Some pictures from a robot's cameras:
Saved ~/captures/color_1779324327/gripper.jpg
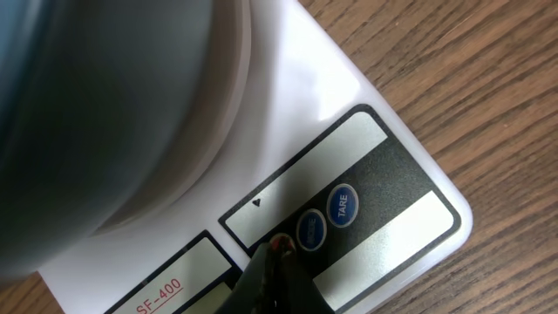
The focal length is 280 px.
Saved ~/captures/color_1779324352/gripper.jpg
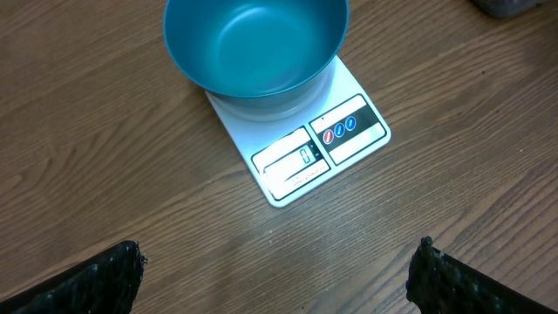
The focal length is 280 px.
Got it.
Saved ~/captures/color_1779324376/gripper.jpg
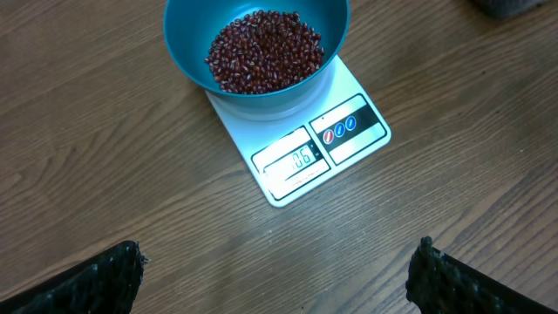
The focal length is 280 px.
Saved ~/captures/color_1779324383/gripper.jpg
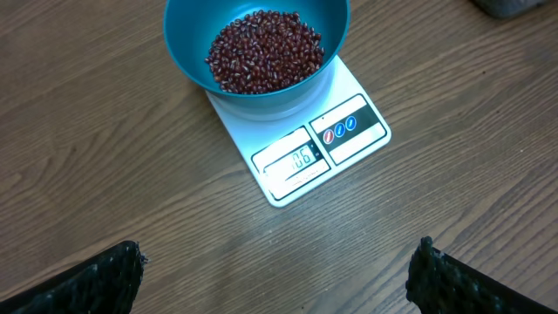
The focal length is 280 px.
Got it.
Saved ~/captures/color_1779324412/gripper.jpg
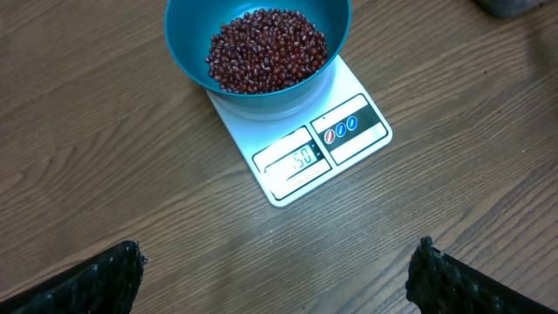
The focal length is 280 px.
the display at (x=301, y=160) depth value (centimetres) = 30.3
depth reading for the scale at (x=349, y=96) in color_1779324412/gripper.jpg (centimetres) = 31.4
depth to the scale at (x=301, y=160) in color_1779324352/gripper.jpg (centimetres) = 30.3
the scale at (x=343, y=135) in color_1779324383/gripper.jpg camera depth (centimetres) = 30.6
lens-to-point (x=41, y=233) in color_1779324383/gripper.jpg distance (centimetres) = 31.9
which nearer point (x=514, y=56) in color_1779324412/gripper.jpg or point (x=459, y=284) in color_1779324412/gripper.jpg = point (x=459, y=284) in color_1779324412/gripper.jpg
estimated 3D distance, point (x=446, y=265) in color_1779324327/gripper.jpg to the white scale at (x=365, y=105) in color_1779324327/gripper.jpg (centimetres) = 7.3
